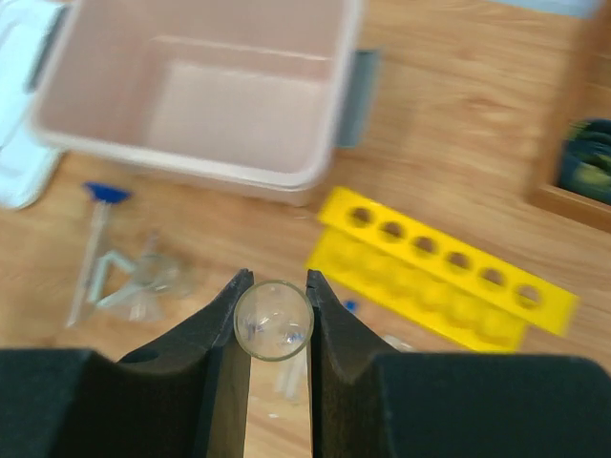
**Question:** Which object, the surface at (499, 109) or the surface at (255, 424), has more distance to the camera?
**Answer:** The surface at (499, 109) is further away.

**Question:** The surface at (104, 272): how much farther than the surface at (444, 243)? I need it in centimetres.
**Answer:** The surface at (104, 272) sits 10.9 cm further back.

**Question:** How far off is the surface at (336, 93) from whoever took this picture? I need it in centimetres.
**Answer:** 35.4 cm from the camera.

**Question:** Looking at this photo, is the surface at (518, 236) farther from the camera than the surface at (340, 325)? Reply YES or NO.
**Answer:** YES

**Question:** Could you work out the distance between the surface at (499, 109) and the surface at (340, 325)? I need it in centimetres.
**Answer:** I'd say 48.6 cm.

